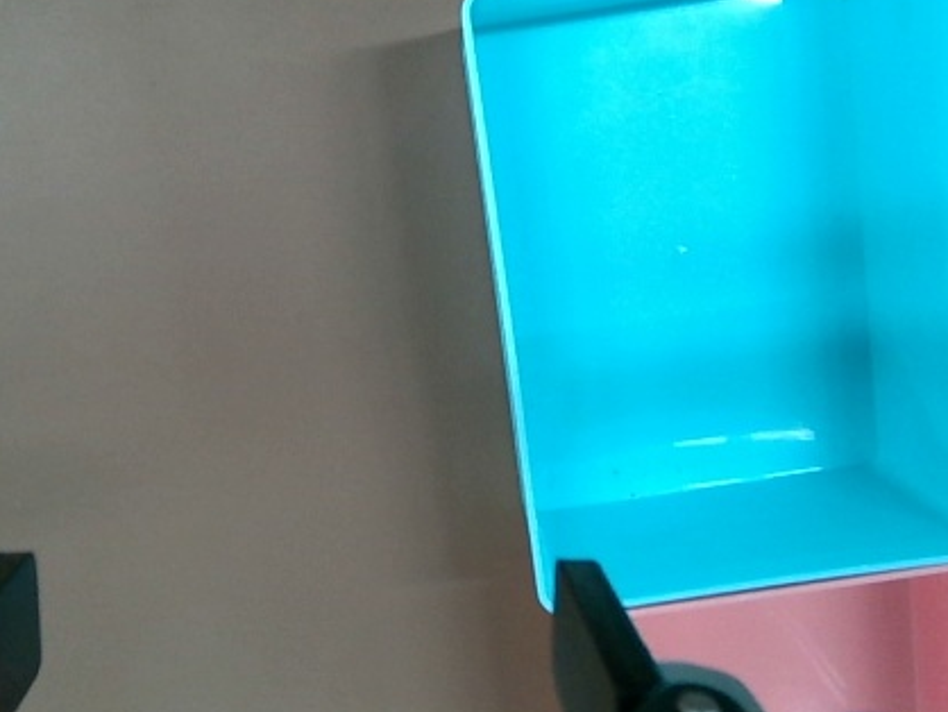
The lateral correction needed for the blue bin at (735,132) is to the right.
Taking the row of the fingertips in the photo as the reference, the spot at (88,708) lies below it.
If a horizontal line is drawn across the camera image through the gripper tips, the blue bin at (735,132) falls above it.
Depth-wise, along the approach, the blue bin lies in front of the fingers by 36.6cm.
